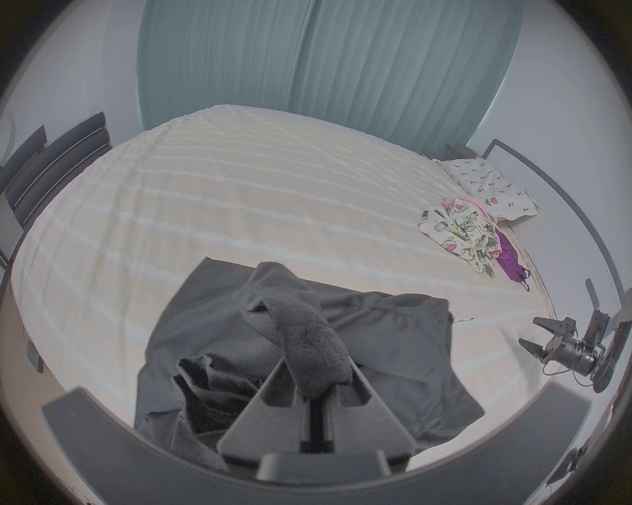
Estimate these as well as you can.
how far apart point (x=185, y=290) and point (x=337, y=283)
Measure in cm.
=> 18.8 centimetres
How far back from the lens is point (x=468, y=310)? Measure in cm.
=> 25.3 centimetres
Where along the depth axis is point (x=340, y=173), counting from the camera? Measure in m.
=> 0.440 metres
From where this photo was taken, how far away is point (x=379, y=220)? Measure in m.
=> 0.344 metres
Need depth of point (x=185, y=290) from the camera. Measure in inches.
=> 6.3 inches
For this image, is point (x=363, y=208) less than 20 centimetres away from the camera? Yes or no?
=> no
